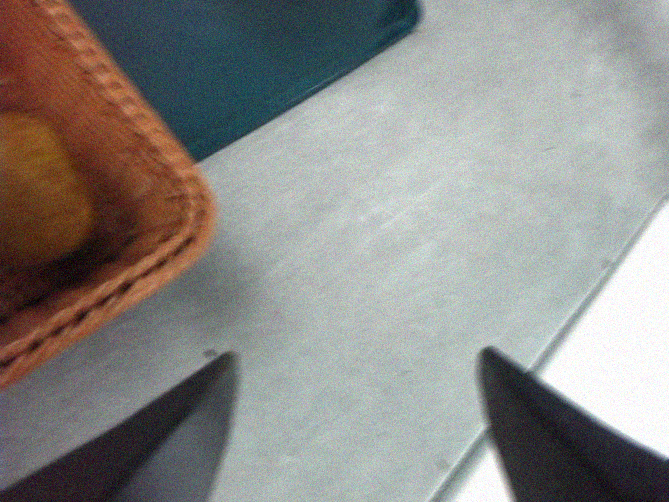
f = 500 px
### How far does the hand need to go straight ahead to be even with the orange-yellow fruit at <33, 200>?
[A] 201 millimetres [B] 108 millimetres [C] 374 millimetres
B

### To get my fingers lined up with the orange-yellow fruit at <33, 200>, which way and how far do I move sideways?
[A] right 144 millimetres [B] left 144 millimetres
B

